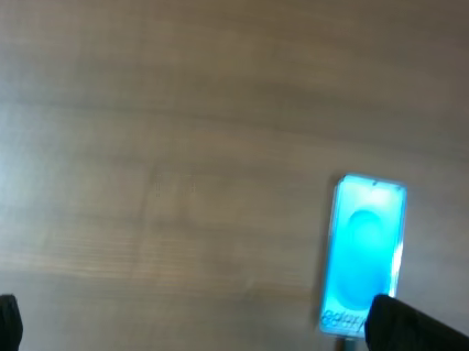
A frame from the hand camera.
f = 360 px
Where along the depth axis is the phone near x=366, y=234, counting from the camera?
around 33.8 centimeters
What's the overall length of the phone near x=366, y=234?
around 14.9 centimeters
